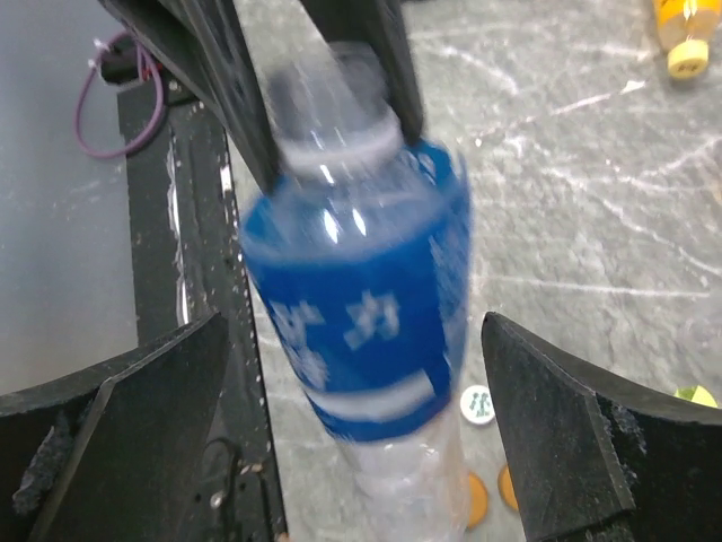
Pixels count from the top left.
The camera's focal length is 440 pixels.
Scanning the camera image from right to left, does the white cap @ column 477, row 407 show up earlier than the gripper?

Yes.

Which half of the photo would a careless crop have to discard to lose the white cap @ column 477, row 407, left or right?

Right.

